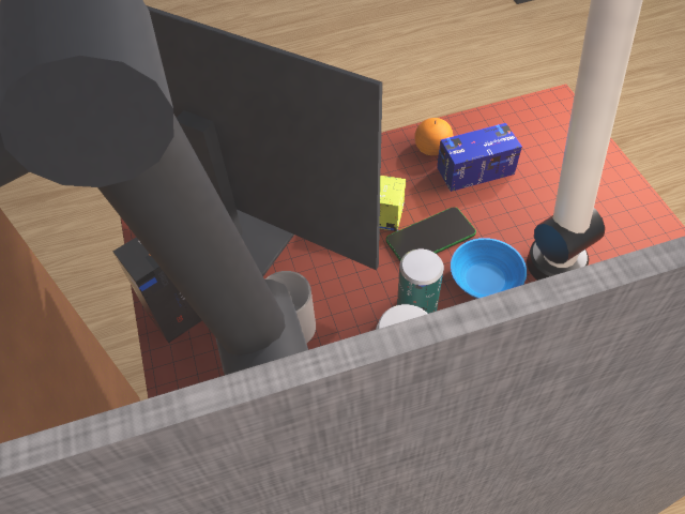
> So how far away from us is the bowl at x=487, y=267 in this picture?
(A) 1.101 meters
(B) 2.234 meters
(A) 1.101 meters
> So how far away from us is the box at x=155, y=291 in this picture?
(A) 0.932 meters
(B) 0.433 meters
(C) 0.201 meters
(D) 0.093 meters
(A) 0.932 meters
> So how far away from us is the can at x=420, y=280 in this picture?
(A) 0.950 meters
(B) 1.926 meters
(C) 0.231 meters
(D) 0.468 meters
(A) 0.950 meters
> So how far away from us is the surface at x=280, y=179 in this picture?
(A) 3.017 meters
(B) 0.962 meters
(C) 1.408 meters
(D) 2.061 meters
(B) 0.962 meters
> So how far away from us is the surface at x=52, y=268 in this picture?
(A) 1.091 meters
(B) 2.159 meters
(B) 2.159 meters
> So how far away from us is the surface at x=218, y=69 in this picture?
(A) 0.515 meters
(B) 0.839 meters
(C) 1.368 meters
(B) 0.839 meters
